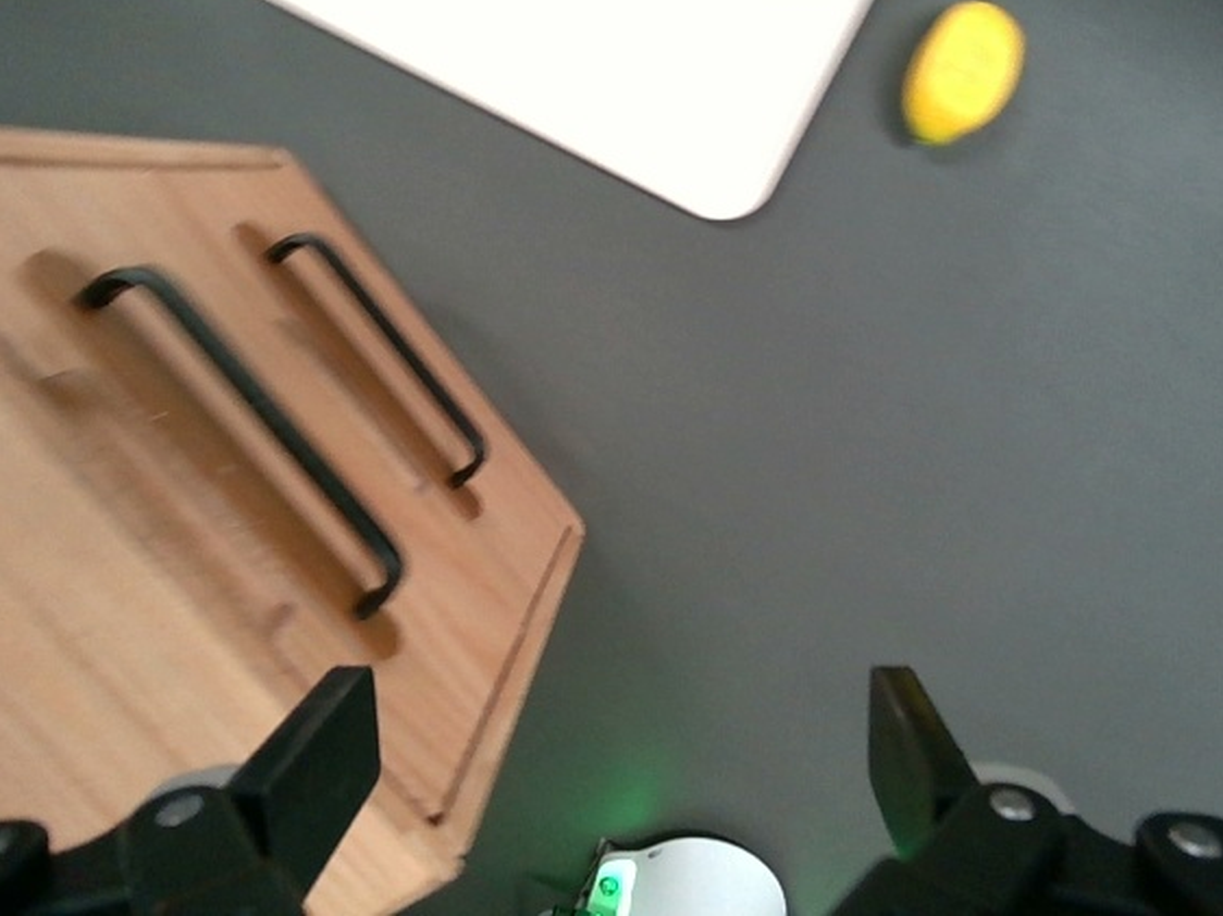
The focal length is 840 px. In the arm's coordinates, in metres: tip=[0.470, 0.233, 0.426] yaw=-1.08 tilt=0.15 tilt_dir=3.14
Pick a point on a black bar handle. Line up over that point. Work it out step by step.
Black bar handle: at (114, 283)
Going straight down, the gripper lands at: (702, 304)
Offset right in the picture ~ -0.211 m
Offset up in the picture ~ 0.056 m
Picture right, in the arm's axes = (cos(yaw), sin(yaw)) = (cos(-1.08), sin(-1.08)) = (0.471, -0.882)
Picture up, in the arm's axes = (-sin(yaw), cos(yaw)) = (0.882, 0.471)
Move = offset right * picture right + offset up * picture up = -0.211 * (0.471, -0.882) + 0.056 * (0.882, 0.471) = (-0.050, 0.212) m
New position = tip + move = (0.470, 0.233) + (-0.050, 0.212) = (0.420, 0.445) m
Distance to move = sqrt((-0.050)**2 + 0.212**2) = 0.218 m
Lined up before the move (within 0.02 m)? 0.218 >= 0.02, so no
